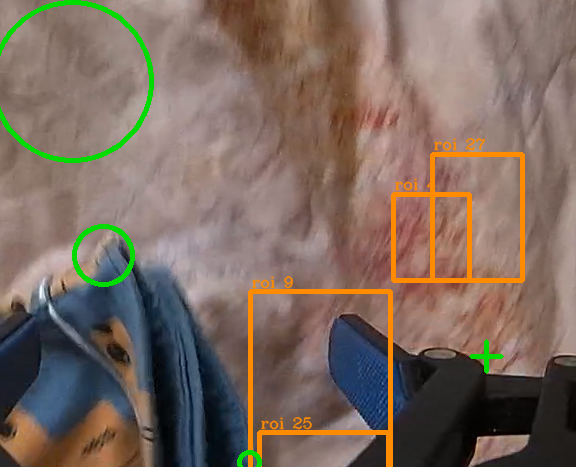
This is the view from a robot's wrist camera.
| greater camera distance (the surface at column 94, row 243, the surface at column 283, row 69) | The surface at column 283, row 69 |
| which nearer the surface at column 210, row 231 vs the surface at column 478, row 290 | The surface at column 210, row 231 |
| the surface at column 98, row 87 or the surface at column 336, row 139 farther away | The surface at column 336, row 139 |
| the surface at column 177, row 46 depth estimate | 9.0in |
